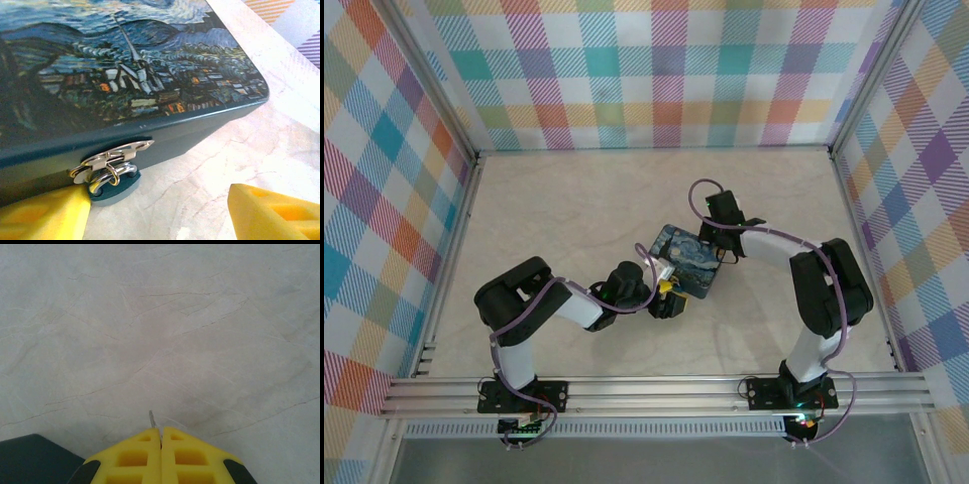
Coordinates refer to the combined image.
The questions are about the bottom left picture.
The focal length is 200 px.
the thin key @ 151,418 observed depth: 144 mm
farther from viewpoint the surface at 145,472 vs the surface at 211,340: the surface at 211,340
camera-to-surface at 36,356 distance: 174 mm
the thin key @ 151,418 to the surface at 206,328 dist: 78 mm
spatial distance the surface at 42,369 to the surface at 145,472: 151 mm
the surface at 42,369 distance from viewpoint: 171 mm
